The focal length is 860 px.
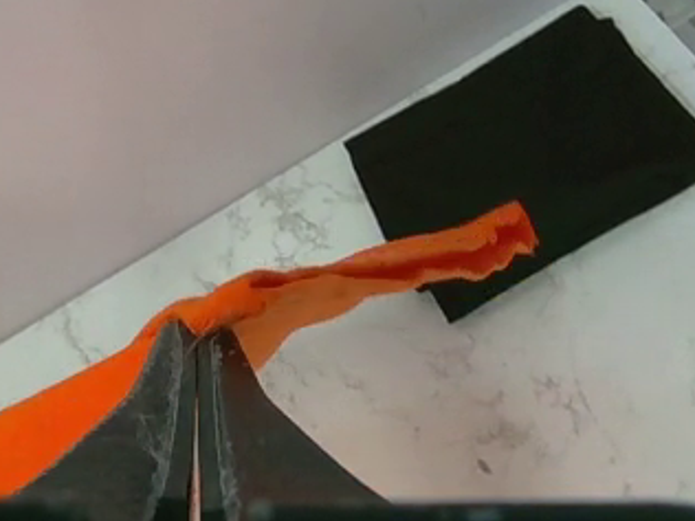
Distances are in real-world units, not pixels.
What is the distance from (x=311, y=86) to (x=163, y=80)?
0.135 metres

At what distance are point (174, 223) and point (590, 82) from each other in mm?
401

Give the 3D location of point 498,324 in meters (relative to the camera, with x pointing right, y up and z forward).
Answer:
(0.109, -0.047, 0.667)

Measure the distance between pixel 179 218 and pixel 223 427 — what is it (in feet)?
2.507

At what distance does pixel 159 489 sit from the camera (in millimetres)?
80

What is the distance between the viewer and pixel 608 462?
0.590 m

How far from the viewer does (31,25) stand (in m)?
0.631

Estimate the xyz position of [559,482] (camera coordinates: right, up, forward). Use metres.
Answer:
(0.136, -0.145, 0.597)

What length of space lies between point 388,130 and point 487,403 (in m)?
0.268

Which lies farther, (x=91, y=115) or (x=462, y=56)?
(x=462, y=56)

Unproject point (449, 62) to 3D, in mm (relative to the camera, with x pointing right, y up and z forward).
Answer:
(91, 180, 797)

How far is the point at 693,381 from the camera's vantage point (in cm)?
59.2

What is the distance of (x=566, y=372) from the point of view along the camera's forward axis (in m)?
0.629

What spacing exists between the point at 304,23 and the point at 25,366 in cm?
46.1

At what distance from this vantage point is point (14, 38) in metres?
0.635

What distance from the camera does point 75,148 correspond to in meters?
0.737

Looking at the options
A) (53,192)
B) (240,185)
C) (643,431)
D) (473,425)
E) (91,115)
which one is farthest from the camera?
(240,185)

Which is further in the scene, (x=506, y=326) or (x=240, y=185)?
(x=240, y=185)

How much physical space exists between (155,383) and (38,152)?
674mm

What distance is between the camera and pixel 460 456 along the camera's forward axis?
63.3 centimetres

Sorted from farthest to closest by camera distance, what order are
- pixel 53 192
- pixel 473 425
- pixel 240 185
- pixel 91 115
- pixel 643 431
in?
pixel 240 185 > pixel 53 192 > pixel 91 115 > pixel 473 425 > pixel 643 431

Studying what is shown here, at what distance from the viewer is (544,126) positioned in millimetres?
716

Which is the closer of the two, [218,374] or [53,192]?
[218,374]
